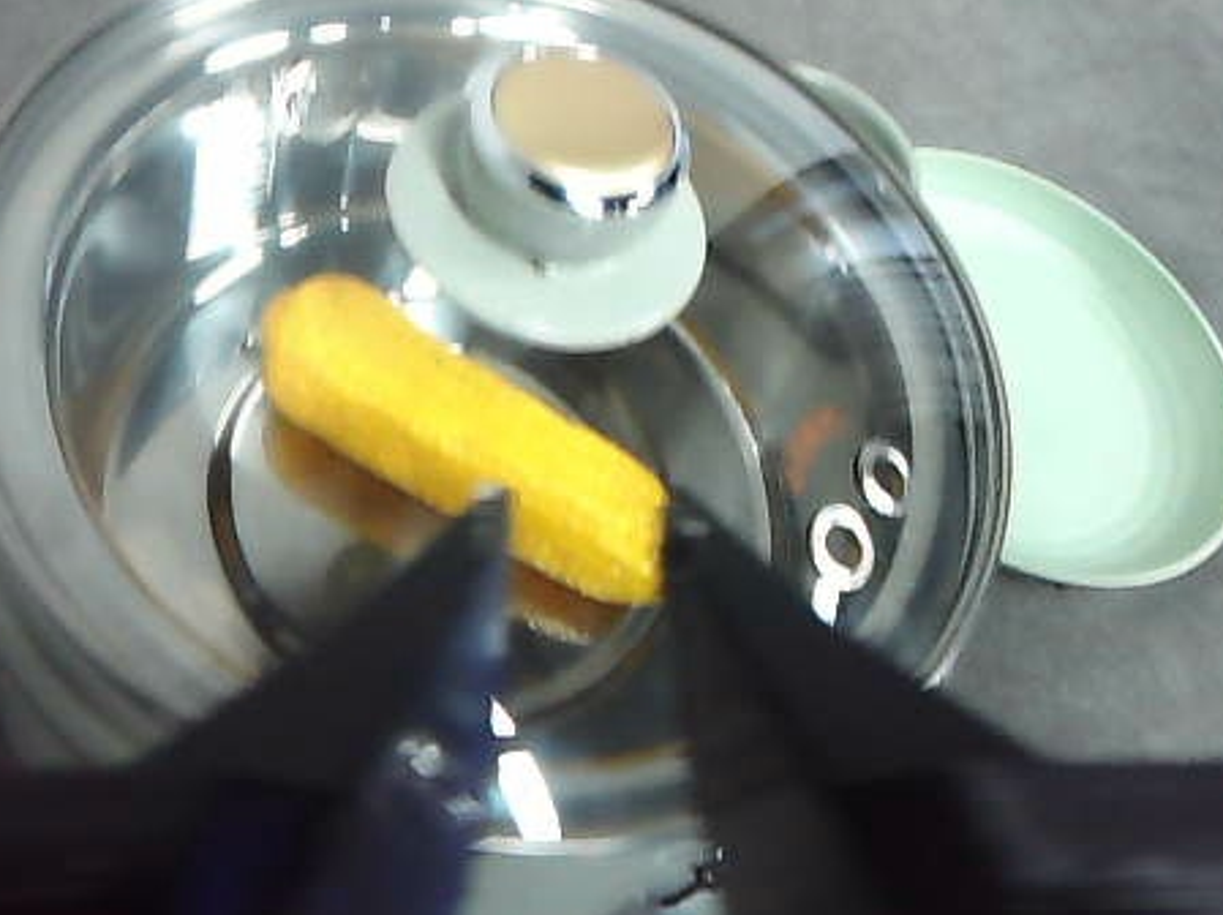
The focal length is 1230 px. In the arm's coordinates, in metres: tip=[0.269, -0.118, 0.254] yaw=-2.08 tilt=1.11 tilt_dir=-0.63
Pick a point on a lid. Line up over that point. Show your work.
Lid: pixel (200, 153)
Spot straight below the gripper: below the image
Error right in the image ≈ -0.073 m
Error up in the image ≈ 0.169 m
Image right, in the arm's axes = (cos(yaw), sin(yaw)) = (cos(-2.08), sin(-2.08)) = (-0.487, -0.873)
Image up, in the arm's axes = (-sin(yaw), cos(yaw)) = (0.873, -0.487)
Move = error right × image right + error up × image up = -0.073 × (-0.487, -0.873) + 0.169 × (0.873, -0.487) = (0.183, -0.019) m
Goal = tip + move = (0.269, -0.118) + (0.183, -0.019) = (0.452, -0.137) m
Length of the move = √(0.183² + (-0.019)²) = 0.184 m
Already lined up (within 0.02 m)? 0.184 ≥ 0.02, so no
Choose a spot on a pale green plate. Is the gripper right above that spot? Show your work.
Pale green plate: pixel (1126, 401)
Spot straight below the gripper: below the image
Error right in the image ≈ 0.288 m
Error up in the image ≈ 0.237 m
Image right, in the arm's axes = (cos(yaw), sin(yaw)) = (cos(-2.08), sin(-2.08)) = (-0.487, -0.873)
Image up, in the arm's axes = (-sin(yaw), cos(yaw)) = (0.873, -0.487)
Move = error right × image right + error up × image up = 0.288 × (-0.487, -0.873) + 0.237 × (0.873, -0.487) = (0.067, -0.367) m
Goal = tip + move = (0.269, -0.118) + (0.067, -0.367) = (0.336, -0.485) m
Length of the move = √(0.067² + (-0.367)²) = 0.373 m
Lined up (within 0.02 m)? 0.373 ≥ 0.02, so no
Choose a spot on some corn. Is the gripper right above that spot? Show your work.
Corn: pixel (358, 374)
Spot straight below the gripper: below the image
Error right in the image ≈ -0.024 m
Error up in the image ≈ 0.124 m
Image right, in the arm's axes = (cos(yaw), sin(yaw)) = (cos(-2.08), sin(-2.08)) = (-0.487, -0.873)
Image up, in the arm's axes = (-sin(yaw), cos(yaw)) = (0.873, -0.487)
Move = error right × image right + error up × image up = -0.024 × (-0.487, -0.873) + 0.124 × (0.873, -0.487) = (0.120, -0.039) m
Goal = tip + move = (0.269, -0.118) + (0.120, -0.039) = (0.389, -0.157) m
Length of the move = √(0.120² + (-0.039)²) = 0.126 m
Lined up (within 0.02 m)? 0.126 ≥ 0.02, so no
